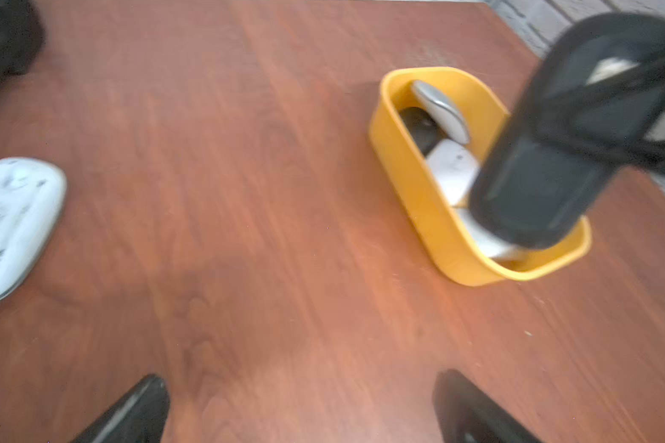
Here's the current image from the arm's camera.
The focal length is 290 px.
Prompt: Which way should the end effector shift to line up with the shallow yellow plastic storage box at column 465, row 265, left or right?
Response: Confirmed: right.

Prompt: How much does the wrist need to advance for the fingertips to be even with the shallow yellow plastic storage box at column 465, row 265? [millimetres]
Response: Roughly 158 millimetres.

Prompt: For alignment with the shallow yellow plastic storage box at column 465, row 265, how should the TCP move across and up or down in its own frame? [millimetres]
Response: It's 150 millimetres right and 72 millimetres down.

